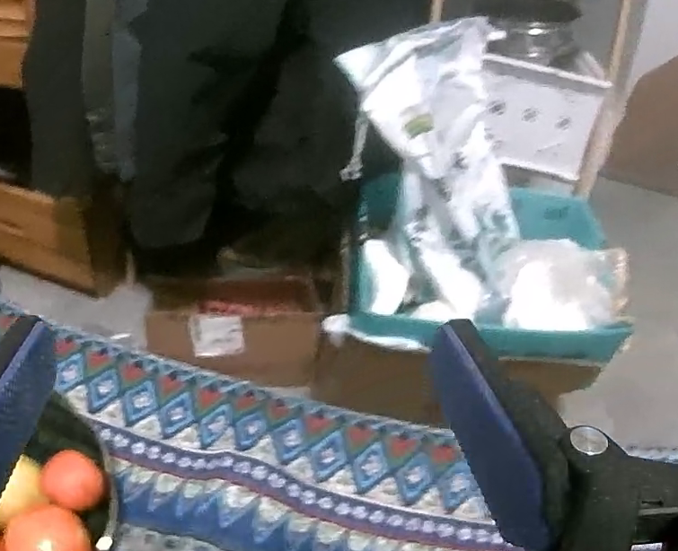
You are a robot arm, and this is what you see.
**Find the distance between the surface at [374, 395] and the camera. Measure in centimetres.**
68.5 cm

**In the actual world, the surface at [50, 428] is how far from the surface at [475, 231], in centimetres?**
49.3 cm

**what depth is the surface at [156, 288] at
Measure in centimetres.**
88.2 cm

**How far does the surface at [555, 378] lie from the point of view of this shot, in centimetres?**
66.0 cm

